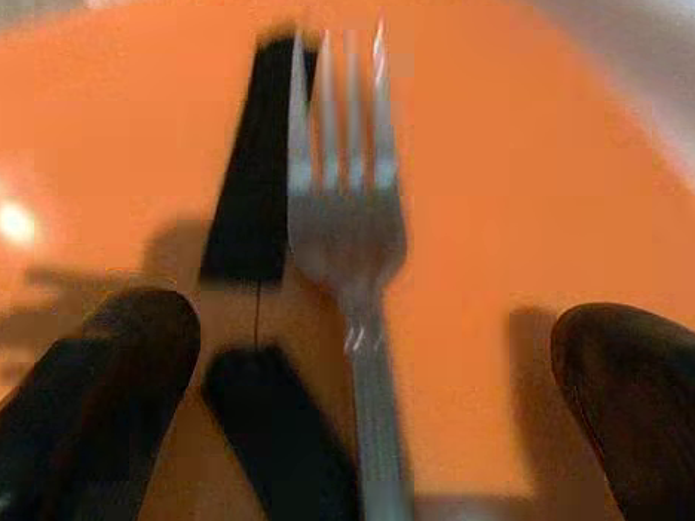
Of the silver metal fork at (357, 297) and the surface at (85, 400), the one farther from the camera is the silver metal fork at (357, 297).
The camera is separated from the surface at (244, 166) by 13.4 cm.
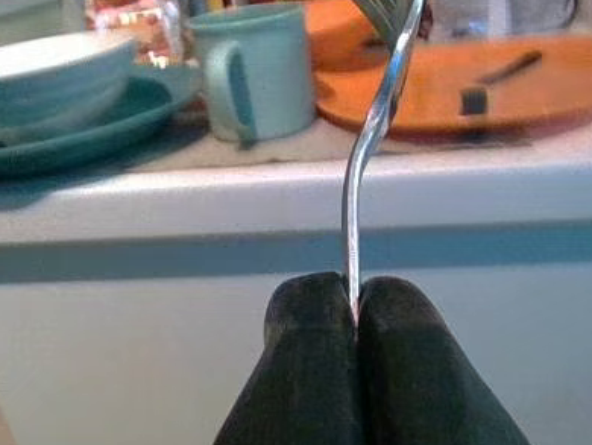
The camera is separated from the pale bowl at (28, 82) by 39.3 cm.
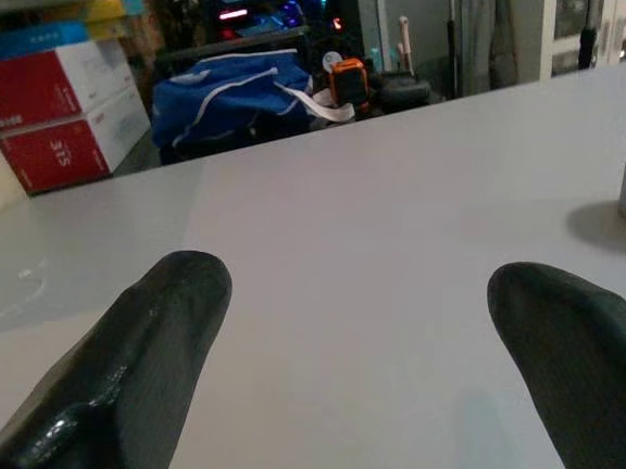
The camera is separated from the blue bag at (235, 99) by 71.9 cm.
